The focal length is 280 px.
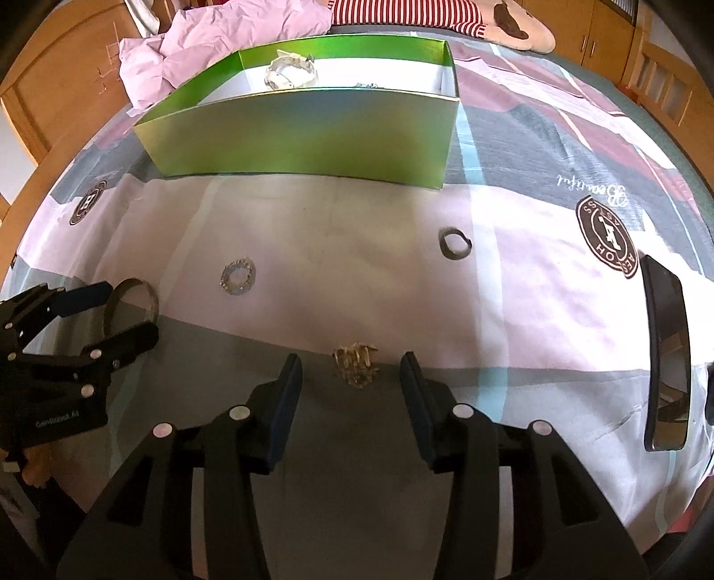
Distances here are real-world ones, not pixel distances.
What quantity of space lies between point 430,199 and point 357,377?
12.4 cm

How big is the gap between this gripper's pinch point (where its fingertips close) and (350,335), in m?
0.016

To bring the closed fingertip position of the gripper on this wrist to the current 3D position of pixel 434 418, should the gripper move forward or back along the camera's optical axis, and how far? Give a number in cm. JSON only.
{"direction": "back", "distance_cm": 5.3}

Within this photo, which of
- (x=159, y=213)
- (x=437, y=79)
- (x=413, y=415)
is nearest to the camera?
(x=413, y=415)

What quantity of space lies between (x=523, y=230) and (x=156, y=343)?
0.831ft

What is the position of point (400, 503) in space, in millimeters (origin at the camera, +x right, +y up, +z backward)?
(22, -96, -95)

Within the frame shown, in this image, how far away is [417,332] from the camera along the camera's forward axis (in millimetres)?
135

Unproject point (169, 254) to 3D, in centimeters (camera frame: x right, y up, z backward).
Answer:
(-13.8, 2.7, -17.3)

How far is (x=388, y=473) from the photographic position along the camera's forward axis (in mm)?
103

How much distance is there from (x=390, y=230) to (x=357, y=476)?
13.7 centimetres

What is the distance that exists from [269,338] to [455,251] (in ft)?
0.384

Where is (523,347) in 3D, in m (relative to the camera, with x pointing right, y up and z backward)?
(0.092, -0.030, -0.125)

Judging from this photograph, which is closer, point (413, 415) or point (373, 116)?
point (413, 415)

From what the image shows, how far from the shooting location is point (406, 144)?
5.95 inches

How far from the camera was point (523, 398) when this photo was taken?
0.367 feet

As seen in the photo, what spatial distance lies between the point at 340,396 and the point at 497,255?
122mm

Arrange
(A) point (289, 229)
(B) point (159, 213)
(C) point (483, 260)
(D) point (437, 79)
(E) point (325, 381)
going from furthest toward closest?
(D) point (437, 79) → (B) point (159, 213) → (A) point (289, 229) → (C) point (483, 260) → (E) point (325, 381)

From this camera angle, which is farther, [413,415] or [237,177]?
[237,177]

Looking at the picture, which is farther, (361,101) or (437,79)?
(437,79)

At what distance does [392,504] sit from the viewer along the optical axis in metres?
0.096

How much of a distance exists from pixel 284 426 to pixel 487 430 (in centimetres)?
6.5

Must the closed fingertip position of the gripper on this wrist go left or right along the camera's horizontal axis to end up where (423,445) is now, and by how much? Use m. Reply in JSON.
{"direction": "right", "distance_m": 0.021}

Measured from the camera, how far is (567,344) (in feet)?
0.399

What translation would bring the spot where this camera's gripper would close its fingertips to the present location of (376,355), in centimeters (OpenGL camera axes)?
(1.1, 0.5, -0.1)

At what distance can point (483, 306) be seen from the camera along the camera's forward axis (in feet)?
0.452

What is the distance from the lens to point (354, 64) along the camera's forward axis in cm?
25.1

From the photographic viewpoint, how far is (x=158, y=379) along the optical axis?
0.426 feet
